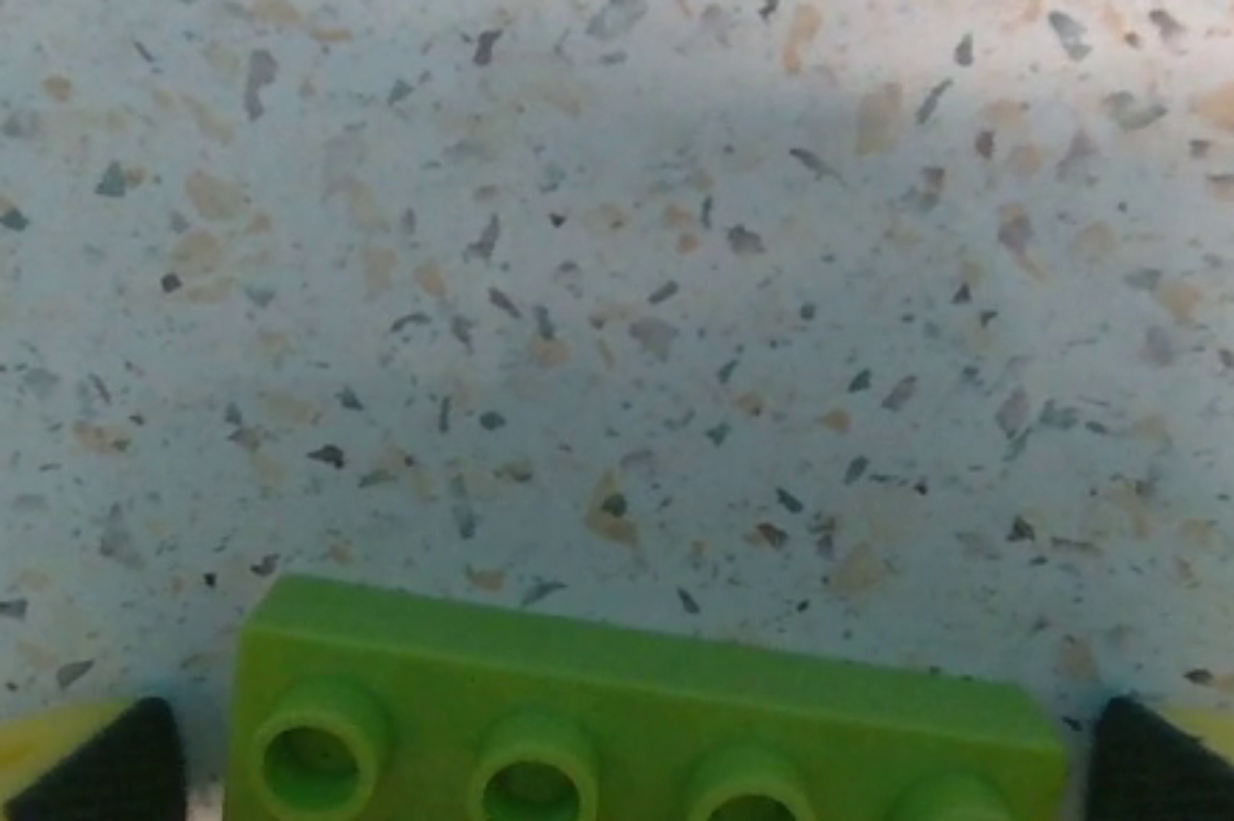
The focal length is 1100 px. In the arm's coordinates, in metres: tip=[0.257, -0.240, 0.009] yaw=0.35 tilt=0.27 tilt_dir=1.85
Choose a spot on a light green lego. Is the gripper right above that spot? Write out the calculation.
Light green lego: at (639, 732)
Going straight down, the gripper lands at: (636, 760)
Error right in the picture ≈ 0.000 m
Error up in the picture ≈ 0.009 m
Picture right, in the arm's axes = (cos(yaw), sin(yaw)) = (cos(0.35), sin(0.35)) = (0.939, 0.343)
Picture up, in the arm's axes = (-sin(yaw), cos(yaw)) = (-0.343, 0.939)
Move = error right × picture right + error up × picture up = 0.000 × (0.939, 0.343) + 0.009 × (-0.343, 0.939) = (-0.003, 0.008) m
Target = tip + move = (0.257, -0.240) + (-0.003, 0.008) = (0.254, -0.232) m
Distance to move = √((-0.003)² + 0.008²) = 0.009 m
Lined up (within 0.02 m)? 0.009 < 0.02, so yes
